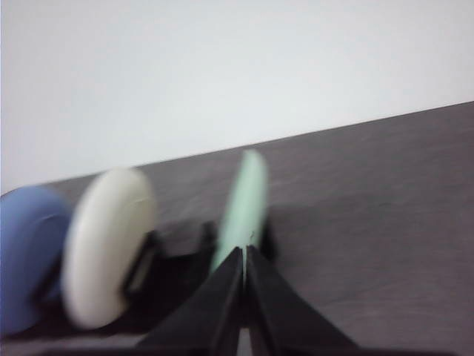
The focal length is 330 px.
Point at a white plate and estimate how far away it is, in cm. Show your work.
Position in the image: (107, 245)
Endpoints: (77, 324), (131, 169)
Size in the image = √((131 - 77)² + (324 - 169)²) = 164 px
Actual size ≈ 19.0 cm
Depth = focal length × actual size / size in the image = 330 × 19.0 / 164 = 38.2 cm
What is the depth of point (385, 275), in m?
0.389
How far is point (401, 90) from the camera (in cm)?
67.8
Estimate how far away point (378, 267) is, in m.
0.402
